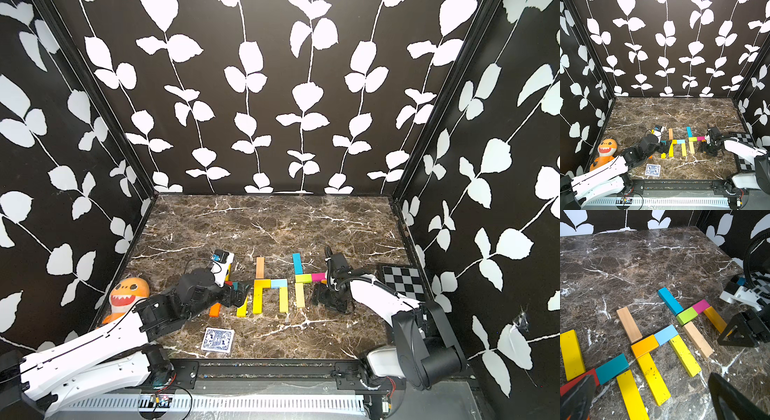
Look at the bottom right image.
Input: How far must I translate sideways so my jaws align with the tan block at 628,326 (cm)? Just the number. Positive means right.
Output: -5.1
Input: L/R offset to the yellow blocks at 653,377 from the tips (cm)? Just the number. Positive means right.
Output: +0.7
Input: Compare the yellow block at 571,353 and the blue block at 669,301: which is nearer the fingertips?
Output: yellow block
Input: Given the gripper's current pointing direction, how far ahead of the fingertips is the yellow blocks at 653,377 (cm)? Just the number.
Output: 9.6
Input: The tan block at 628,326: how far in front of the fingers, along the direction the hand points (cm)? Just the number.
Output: 17.8
